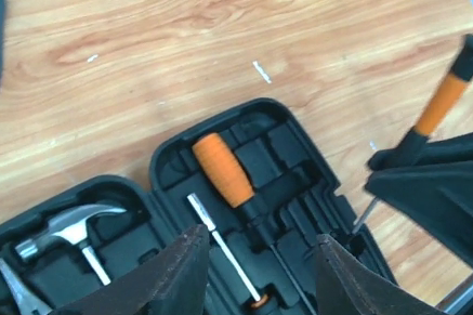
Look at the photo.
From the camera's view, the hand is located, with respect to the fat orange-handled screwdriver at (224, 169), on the right.
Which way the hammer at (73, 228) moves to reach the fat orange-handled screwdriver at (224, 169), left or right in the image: right.
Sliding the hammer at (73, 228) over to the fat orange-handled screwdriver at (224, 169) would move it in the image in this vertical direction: up.
